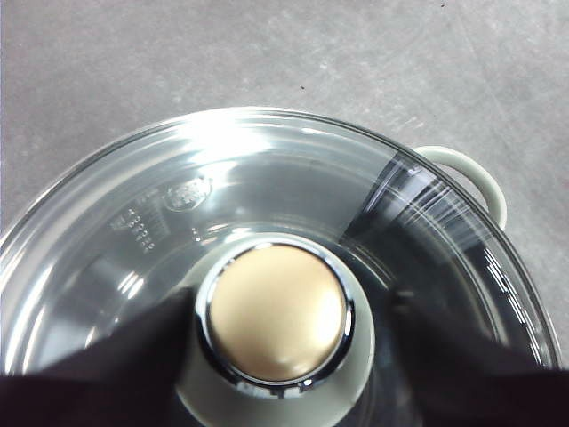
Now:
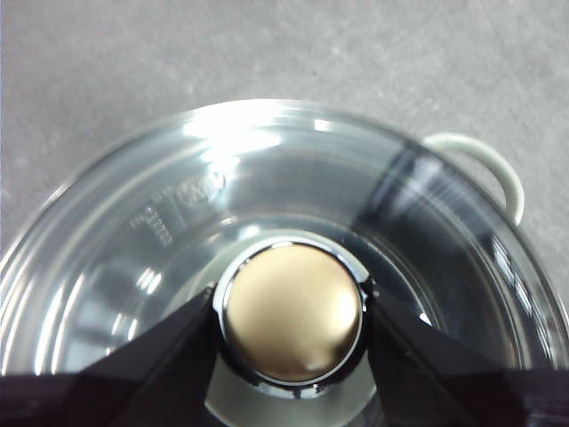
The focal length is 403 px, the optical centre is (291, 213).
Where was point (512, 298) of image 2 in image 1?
[496, 309]
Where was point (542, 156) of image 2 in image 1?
[522, 175]
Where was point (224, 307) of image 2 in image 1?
[207, 306]
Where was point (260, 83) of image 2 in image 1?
[248, 94]
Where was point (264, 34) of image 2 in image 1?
[254, 47]
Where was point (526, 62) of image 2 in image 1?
[507, 85]
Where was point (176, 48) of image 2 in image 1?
[165, 57]
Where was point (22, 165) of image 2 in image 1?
[1, 167]
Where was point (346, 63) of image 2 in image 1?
[333, 79]
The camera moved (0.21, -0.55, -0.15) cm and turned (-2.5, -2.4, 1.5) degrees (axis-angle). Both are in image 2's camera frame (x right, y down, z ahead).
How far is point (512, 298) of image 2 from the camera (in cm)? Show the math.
In image 1: (496, 309)
Lens distortion: small
Corrected for the turn = (496, 309) rotated by (2.5, 2.4, -1.5) degrees = (518, 287)
Disparity in y = 287 - 298 = -11 px
Pixels from centre = 287 - 213 = 74 px
Depth = (focal length * move down - pixels from centre * move ahead) / disparity = (403 * (-0.55) - 74 * (-0.15)) / (-11) = (-221.65 - (-11.1)) / (-11) = -210.55 / (-11) = 19.1 cm
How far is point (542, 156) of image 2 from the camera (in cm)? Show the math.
In image 1: (522, 175)
Lens distortion: small
Corrected for the turn = (522, 175) rotated by (2.5, 2.4, -1.5) degrees = (545, 150)
Disparity in y = 150 - 156 = -6 px, too small to triangulate
Depth by eye: about 38.5 cm
